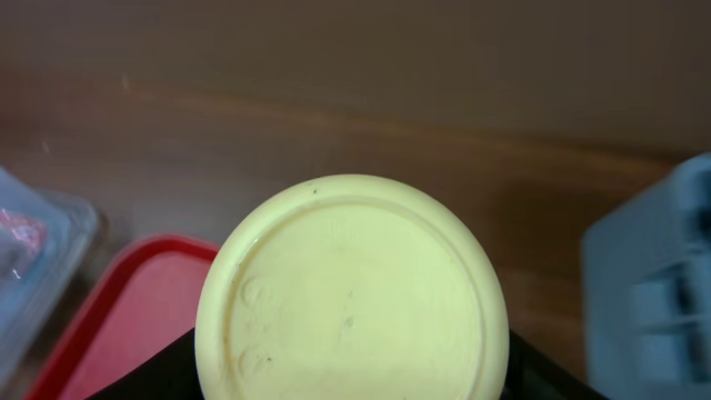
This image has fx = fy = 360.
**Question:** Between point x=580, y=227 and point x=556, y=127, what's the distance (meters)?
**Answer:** 0.092 m

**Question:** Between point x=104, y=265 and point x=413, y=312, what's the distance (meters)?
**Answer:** 0.337 m

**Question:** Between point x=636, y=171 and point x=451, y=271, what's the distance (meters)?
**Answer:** 0.356 m

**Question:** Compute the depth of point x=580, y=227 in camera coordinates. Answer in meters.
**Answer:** 0.308 m

